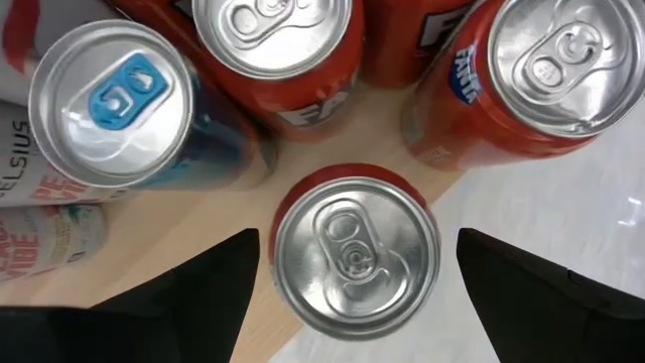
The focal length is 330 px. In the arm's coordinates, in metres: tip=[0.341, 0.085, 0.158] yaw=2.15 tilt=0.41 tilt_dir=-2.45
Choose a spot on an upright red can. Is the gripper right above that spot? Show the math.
Upright red can: pixel (352, 251)
Going straight down, the gripper lands at: (355, 241)
Gap right in the image ≈ -0.002 m
Gap up in the image ≈ -0.001 m
Image right, in the arm's axes = (cos(yaw), sin(yaw)) = (cos(2.15), sin(2.15)) = (-0.547, 0.837)
Image up, in the arm's axes = (-sin(yaw), cos(yaw)) = (-0.837, -0.547)
Move = gap right · image right + gap up · image up = -0.002 · (-0.547, 0.837) + (-0.001) · (-0.837, -0.547) = (0.002, -0.001) m
New position = tip + move = (0.341, 0.085) + (0.002, -0.001) = (0.343, 0.084) m
Length of the move = √(0.002² + (-0.001)²) = 0.002 m
Lined up (within 0.02 m)? 0.002 < 0.02, so yes
